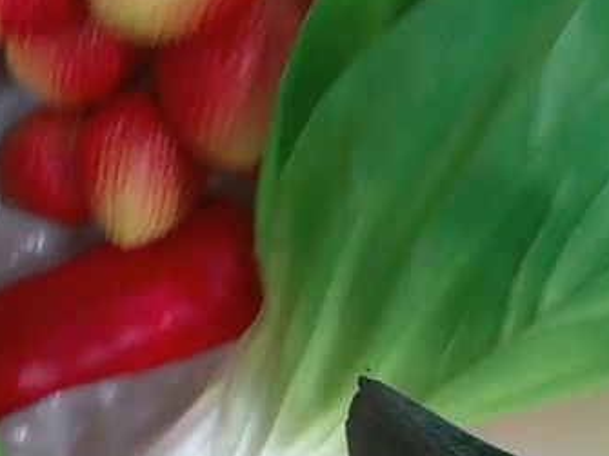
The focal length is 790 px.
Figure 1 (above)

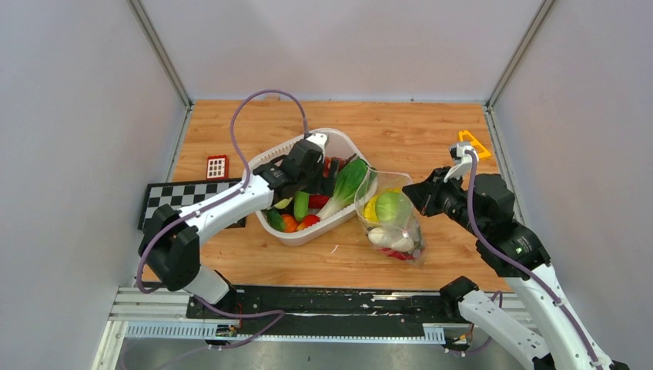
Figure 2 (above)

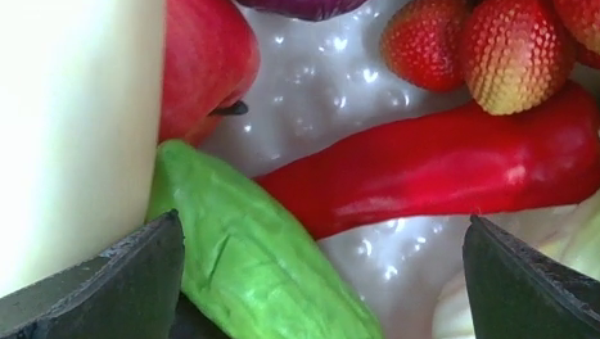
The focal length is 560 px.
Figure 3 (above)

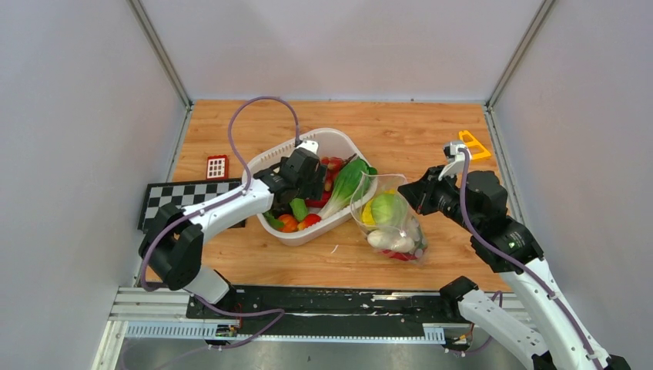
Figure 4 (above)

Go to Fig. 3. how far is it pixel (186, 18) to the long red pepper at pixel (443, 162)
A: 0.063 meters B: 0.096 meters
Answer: B
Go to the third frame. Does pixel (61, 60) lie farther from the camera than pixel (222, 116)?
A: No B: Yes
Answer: A
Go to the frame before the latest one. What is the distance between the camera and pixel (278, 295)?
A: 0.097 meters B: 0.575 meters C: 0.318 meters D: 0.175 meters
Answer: D
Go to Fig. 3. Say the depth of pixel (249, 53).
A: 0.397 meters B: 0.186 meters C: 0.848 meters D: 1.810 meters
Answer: B
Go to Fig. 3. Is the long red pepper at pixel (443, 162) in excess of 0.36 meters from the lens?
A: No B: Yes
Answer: A
